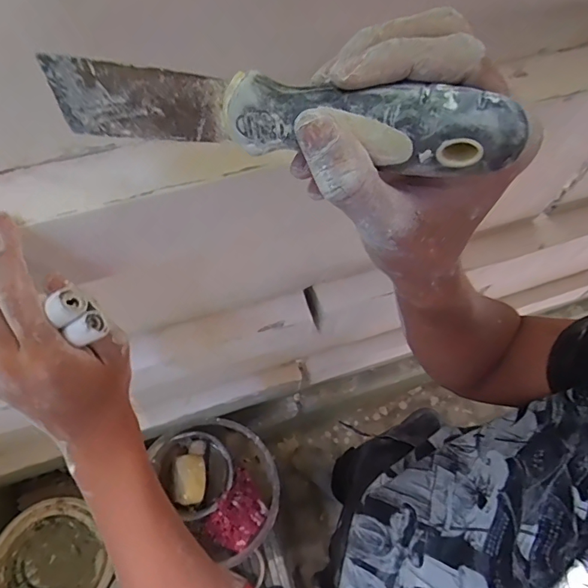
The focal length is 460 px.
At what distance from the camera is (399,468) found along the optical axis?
50.1 centimetres

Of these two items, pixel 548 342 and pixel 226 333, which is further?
pixel 226 333

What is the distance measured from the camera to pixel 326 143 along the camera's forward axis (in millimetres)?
157

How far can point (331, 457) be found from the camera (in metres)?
1.472

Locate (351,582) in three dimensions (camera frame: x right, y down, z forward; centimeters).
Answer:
(5.7, 28.8, 45.4)

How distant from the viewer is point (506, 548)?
0.300 meters

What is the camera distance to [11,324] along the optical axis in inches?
9.74

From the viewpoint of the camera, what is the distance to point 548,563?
262 millimetres

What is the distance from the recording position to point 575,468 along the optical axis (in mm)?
281

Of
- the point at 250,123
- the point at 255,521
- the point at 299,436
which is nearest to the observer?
the point at 250,123

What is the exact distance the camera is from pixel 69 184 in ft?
0.875

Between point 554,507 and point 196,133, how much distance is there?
0.297 metres

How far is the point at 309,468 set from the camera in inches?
57.27

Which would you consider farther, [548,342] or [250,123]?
[548,342]

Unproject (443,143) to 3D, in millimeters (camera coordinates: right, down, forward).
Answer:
(51, -51, 155)

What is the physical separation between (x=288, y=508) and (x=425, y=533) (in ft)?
3.533

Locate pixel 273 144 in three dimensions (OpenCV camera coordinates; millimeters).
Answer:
(-8, -60, 182)

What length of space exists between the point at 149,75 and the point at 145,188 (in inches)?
3.71

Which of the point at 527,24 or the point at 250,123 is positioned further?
the point at 527,24

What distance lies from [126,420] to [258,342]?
0.796ft

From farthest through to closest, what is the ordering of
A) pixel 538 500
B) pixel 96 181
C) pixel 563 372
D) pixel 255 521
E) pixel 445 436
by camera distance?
pixel 255 521
pixel 445 436
pixel 563 372
pixel 538 500
pixel 96 181

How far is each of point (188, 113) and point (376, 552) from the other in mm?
441

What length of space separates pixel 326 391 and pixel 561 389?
2.452ft
